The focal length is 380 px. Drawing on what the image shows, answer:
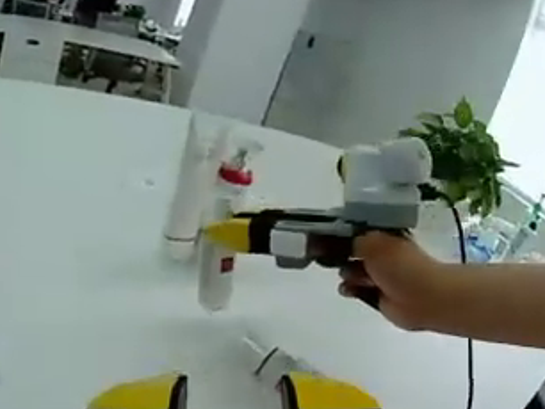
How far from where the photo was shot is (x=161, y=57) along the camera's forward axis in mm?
2360

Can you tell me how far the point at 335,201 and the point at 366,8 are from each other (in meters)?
2.889

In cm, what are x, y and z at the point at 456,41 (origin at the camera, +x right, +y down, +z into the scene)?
(141.6, -120.3, 240.3)

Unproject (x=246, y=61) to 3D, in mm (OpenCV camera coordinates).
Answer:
(-182, -1106, 2763)

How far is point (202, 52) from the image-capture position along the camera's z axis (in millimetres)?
2604

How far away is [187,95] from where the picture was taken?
272.9 centimetres

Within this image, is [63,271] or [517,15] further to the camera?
[517,15]

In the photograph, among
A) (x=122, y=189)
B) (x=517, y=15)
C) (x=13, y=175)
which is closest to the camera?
(x=13, y=175)

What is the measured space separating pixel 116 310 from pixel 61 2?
4451 mm

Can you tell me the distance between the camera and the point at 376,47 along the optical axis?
2.970 metres

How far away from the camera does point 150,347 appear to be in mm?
317

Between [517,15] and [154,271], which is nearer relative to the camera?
[154,271]

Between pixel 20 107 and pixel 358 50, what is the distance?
118.14 inches

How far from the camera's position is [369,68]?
9.908 ft

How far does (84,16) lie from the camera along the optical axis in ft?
10.178

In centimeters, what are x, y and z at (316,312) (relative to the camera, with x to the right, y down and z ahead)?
(5.8, 13.8, 47.1)

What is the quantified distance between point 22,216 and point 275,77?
277.5cm

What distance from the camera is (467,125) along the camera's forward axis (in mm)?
1059

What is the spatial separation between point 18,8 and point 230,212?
3.863 m

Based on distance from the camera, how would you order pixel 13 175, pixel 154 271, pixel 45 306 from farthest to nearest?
pixel 13 175 → pixel 154 271 → pixel 45 306

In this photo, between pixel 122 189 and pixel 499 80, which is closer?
pixel 122 189

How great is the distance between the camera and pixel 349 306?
0.515m

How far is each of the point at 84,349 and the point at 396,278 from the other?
0.270 meters
